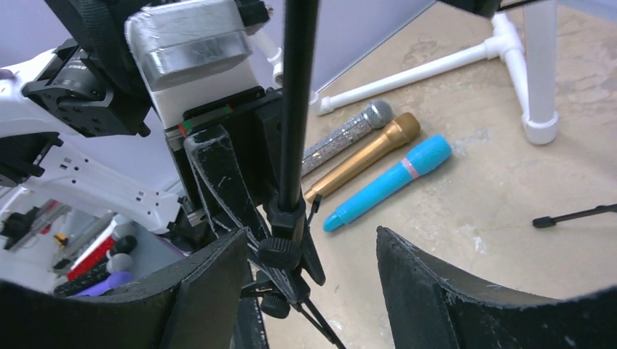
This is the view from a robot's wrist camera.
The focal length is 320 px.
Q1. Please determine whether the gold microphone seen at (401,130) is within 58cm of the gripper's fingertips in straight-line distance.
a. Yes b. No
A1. a. Yes

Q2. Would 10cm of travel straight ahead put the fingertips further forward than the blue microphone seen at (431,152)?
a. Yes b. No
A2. b. No

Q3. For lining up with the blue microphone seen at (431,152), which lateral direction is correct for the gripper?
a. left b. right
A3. b. right

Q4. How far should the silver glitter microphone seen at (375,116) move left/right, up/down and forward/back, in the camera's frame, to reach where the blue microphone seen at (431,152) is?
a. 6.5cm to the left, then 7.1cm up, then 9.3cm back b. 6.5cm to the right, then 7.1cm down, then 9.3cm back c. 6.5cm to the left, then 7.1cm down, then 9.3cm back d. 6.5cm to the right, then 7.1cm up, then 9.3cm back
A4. b. 6.5cm to the right, then 7.1cm down, then 9.3cm back

